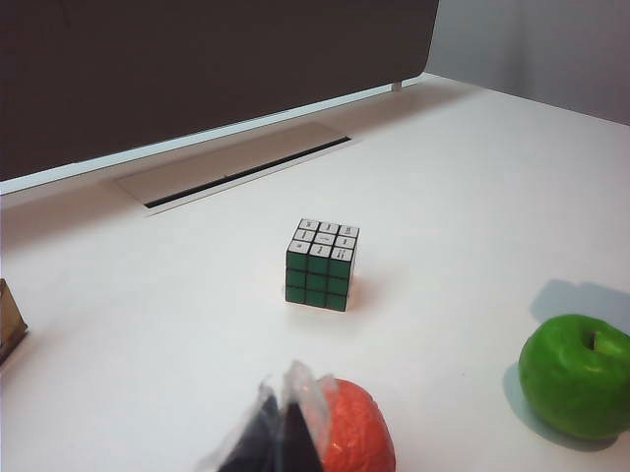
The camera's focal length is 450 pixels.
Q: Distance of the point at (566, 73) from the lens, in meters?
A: Around 1.094m.
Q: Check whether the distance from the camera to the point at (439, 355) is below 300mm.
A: No.
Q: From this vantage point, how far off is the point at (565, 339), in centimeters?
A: Around 29.9cm.
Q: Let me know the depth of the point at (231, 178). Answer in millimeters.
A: Around 614mm.
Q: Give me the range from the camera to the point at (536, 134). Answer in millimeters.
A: Around 838mm.
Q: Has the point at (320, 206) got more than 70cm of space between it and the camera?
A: No.
